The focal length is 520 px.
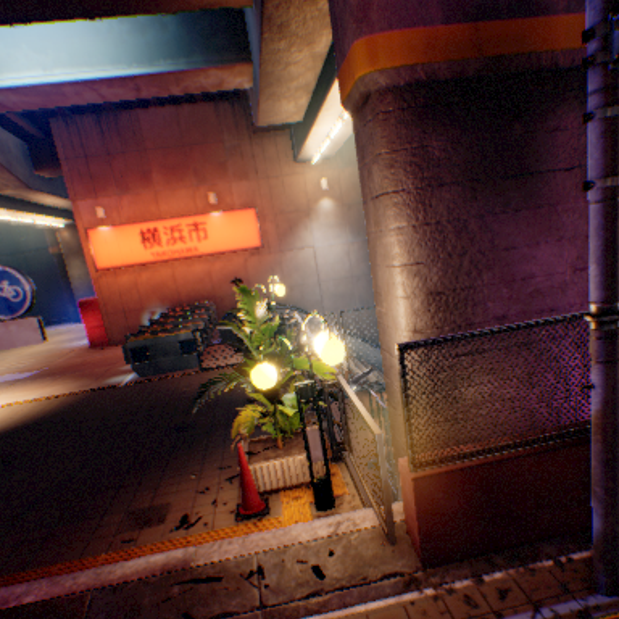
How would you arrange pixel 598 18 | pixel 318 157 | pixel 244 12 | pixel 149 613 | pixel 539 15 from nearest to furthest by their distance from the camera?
pixel 598 18 → pixel 149 613 → pixel 539 15 → pixel 244 12 → pixel 318 157

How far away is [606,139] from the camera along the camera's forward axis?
345 centimetres

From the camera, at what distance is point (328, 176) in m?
22.8

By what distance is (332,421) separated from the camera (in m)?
7.00

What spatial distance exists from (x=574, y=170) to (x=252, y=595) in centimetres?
578

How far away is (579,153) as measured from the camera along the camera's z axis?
6.01 metres

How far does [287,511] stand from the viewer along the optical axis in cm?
585

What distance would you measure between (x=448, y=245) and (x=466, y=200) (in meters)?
0.52

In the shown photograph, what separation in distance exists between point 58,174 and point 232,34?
15.2m

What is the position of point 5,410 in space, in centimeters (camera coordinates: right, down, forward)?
(-770, 267, 1359)

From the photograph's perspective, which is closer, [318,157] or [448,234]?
[448,234]

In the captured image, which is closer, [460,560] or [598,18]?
[598,18]

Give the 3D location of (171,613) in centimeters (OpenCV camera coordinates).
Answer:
(-126, 280, 450)

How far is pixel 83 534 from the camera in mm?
6173

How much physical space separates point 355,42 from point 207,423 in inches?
267

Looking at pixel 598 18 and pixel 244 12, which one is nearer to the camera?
pixel 598 18

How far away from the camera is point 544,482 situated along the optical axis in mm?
4595

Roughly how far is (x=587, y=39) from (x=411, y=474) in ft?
11.5

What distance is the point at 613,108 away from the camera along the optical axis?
3411 millimetres

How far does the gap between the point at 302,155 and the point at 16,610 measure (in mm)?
18093

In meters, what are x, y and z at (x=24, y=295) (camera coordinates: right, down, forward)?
(-3.01, -0.09, 5.85)

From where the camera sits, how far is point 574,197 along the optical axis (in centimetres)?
606

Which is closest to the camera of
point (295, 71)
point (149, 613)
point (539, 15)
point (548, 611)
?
point (548, 611)
